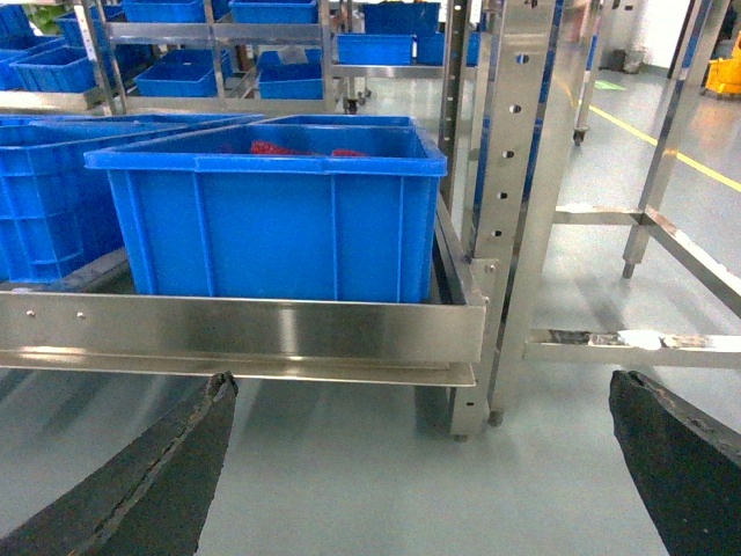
How far away along the pointing direction is the blue bin @ (x=222, y=220) from the gripper fingertips? No need to be exact. Don't use digits.
thirty-six centimetres
How far is the blue bin @ (x=222, y=220) displaced sideways from the gripper fingers? No need to be exact. Don't use digits.
seventeen centimetres to the left
